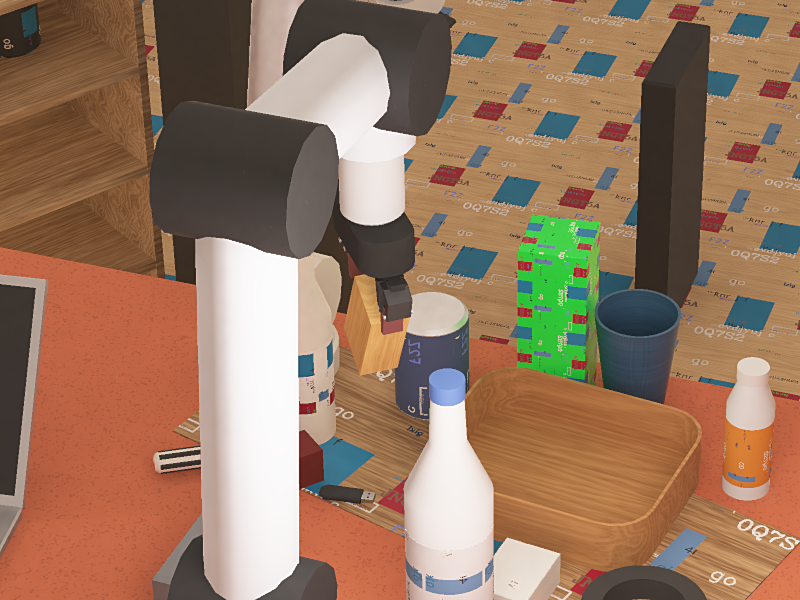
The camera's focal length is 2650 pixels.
<question>Depth reading at the cup @ (637, 342) (m)? Number only.</question>
<answer>2.56</answer>
<question>When you look at this photo, can you tell me which of the two, the bottle @ (448, 506) or the can @ (431, 349), is positioned farther away from the camera that took it?</question>
<answer>can</answer>
<question>Depth estimate for the spot at (435, 297), please. Measure in m. Number only.</question>
<answer>2.61</answer>
<question>How far off is the block @ (368, 330) from whoever took this picture (m)? Number only.</question>
<answer>2.26</answer>
<question>Which of these is closer to the viewer: the spot at (374, 190) or the spot at (624, 457)?</question>
<answer>spot at (374, 190)</answer>
<question>What's nearer the camera in this picture, the spot at (736, 473) or the spot at (343, 304)?</question>
<answer>spot at (736, 473)</answer>
<question>What is the depth value of the spot at (156, 565) (m)? Number only.</question>
<answer>2.45</answer>
<question>Work out how far the spot at (620, 430) is from the camera's viewpoint. Measure in m. Number only.</question>
<answer>2.58</answer>
